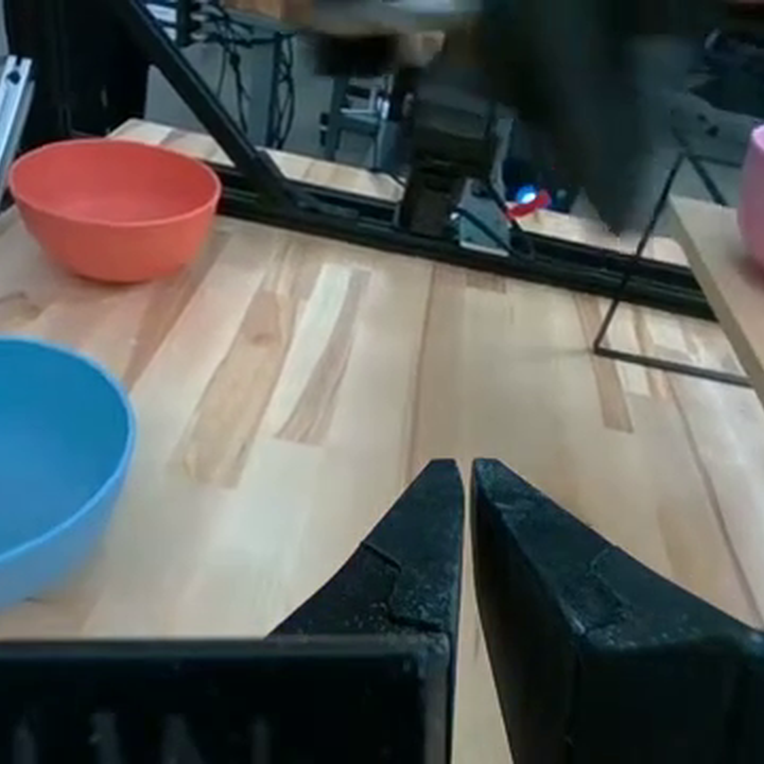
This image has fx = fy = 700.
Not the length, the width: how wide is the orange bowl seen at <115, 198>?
14.0 cm
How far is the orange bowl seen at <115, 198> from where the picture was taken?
57.6 cm
